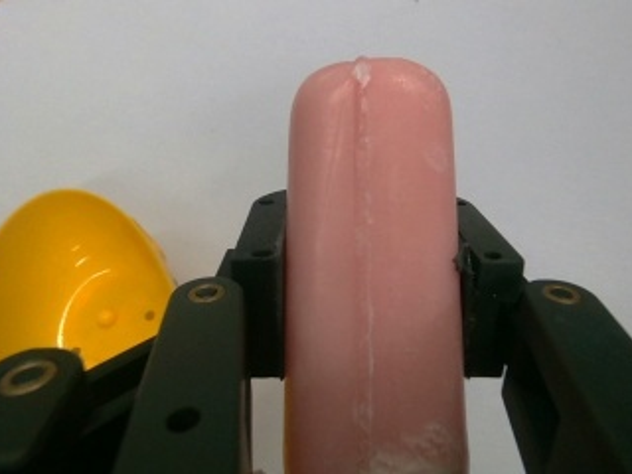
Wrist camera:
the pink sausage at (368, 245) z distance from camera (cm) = 8.0
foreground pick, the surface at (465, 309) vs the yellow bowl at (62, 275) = surface at (465, 309)
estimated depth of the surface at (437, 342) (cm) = 7.8
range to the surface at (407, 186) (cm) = 8.2
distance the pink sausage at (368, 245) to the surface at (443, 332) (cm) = 2.1
